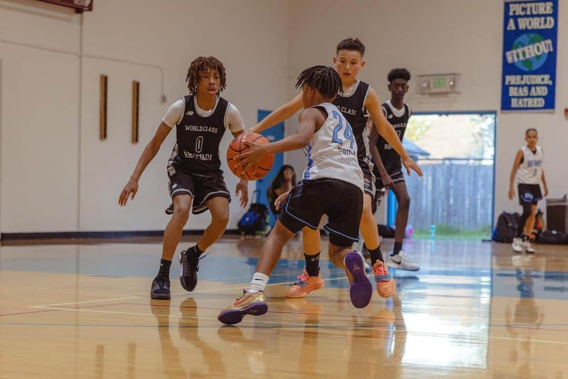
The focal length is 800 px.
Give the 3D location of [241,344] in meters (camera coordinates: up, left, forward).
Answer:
(-0.61, 0.17, 3.12)

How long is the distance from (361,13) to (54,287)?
40.2 ft

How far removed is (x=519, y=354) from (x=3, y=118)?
32.8ft

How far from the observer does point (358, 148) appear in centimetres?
525

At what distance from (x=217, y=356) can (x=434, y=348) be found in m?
0.87

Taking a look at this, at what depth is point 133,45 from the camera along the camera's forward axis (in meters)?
13.5

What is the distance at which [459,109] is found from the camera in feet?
50.6

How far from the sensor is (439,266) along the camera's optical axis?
794cm

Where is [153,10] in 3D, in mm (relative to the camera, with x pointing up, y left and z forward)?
(3109, 2260, 13820)

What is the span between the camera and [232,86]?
15.4m

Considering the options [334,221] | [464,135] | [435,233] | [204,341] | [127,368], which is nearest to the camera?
[127,368]

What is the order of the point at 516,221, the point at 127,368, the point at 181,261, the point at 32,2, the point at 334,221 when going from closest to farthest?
the point at 127,368 < the point at 334,221 < the point at 181,261 < the point at 32,2 < the point at 516,221

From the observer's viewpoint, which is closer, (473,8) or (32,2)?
(32,2)

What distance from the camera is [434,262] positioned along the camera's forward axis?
8508 millimetres

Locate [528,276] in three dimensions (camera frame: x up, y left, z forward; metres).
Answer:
(-0.75, -2.10, 6.85)

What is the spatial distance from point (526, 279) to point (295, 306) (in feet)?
9.31

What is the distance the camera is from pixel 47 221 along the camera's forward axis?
12.2m

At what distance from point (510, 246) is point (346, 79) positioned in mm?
8903

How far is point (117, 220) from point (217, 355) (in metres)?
10.8

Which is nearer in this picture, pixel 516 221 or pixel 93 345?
pixel 93 345

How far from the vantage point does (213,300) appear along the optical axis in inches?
183

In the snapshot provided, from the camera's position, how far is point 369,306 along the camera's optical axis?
14.7ft

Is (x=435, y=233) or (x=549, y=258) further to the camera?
(x=435, y=233)
